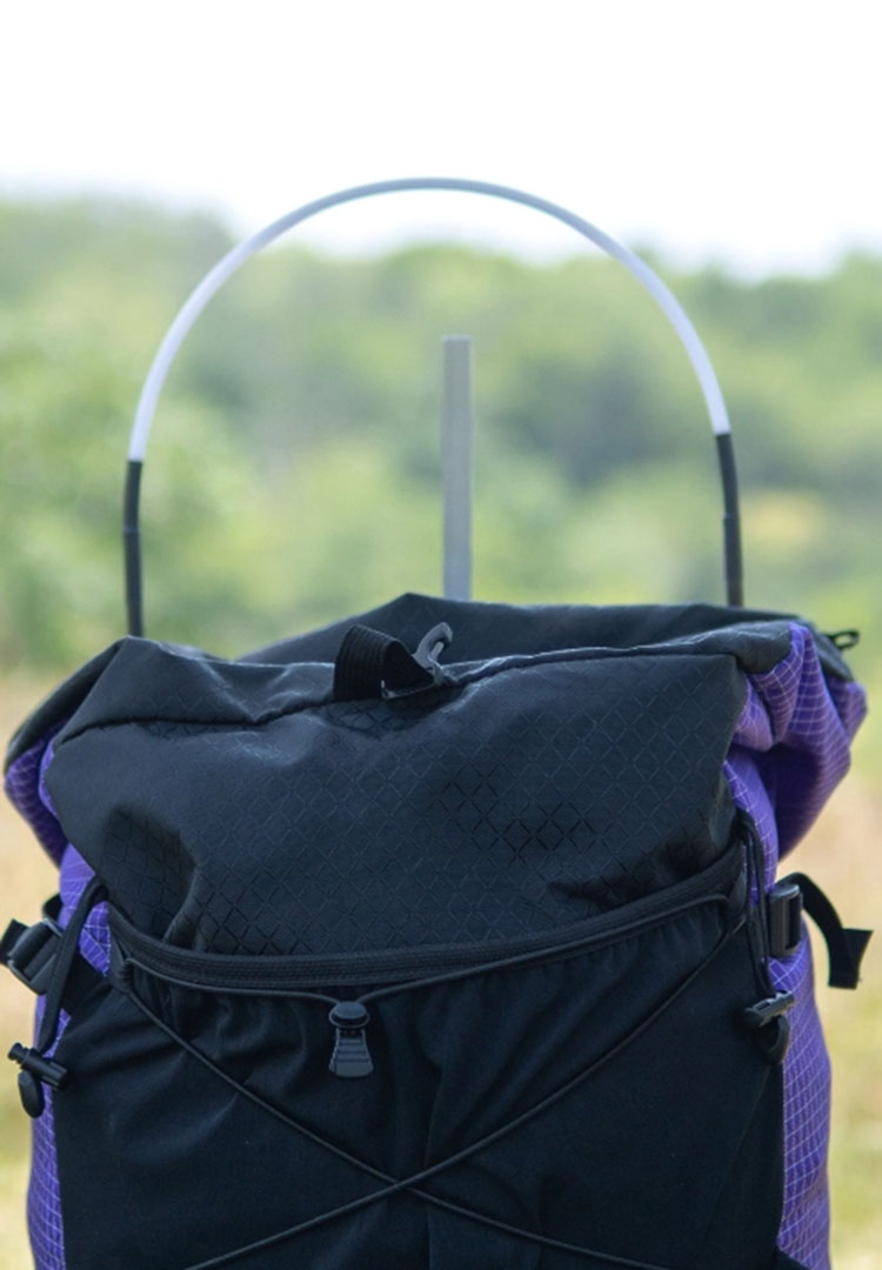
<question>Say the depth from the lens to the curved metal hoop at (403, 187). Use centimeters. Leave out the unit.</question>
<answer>105.5</answer>
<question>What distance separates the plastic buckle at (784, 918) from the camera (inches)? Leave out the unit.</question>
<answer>35.6</answer>
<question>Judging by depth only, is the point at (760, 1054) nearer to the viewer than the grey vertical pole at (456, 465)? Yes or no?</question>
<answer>yes</answer>
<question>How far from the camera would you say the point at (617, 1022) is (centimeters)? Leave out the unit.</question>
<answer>83.7</answer>
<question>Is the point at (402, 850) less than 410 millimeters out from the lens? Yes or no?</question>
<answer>no</answer>
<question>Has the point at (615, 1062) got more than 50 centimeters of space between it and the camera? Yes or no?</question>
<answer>yes</answer>
